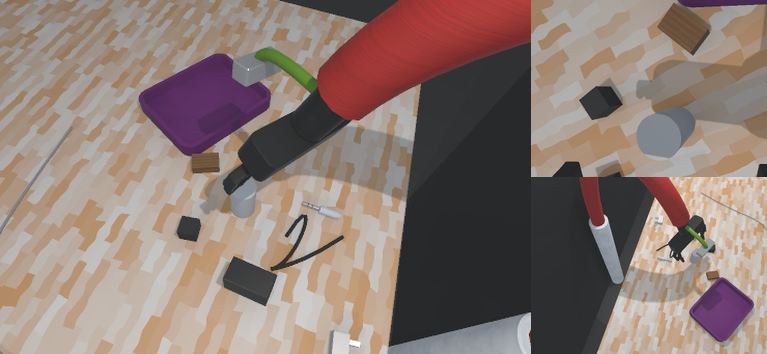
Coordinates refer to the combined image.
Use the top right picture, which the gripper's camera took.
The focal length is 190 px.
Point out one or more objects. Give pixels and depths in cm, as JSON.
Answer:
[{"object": "block", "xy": [683, 29], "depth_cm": 20.0}, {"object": "cylinder", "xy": [665, 132], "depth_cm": 15.8}, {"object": "cube", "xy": [600, 102], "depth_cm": 22.7}]

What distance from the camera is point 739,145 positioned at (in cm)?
19.0

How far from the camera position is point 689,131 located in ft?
0.607

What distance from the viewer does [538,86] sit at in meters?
0.299

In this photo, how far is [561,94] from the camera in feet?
0.931

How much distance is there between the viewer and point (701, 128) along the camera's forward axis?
20.8 centimetres

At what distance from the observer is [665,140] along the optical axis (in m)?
0.158

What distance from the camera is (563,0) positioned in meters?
0.281
